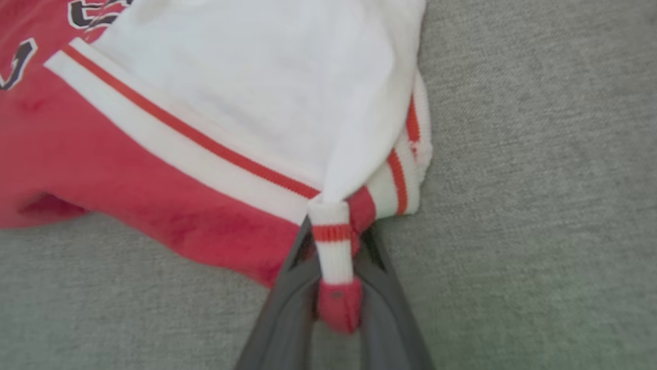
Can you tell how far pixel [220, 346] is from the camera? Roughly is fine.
Around 107mm.
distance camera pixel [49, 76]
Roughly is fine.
153mm or so.
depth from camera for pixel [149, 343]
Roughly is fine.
Close to 114mm.
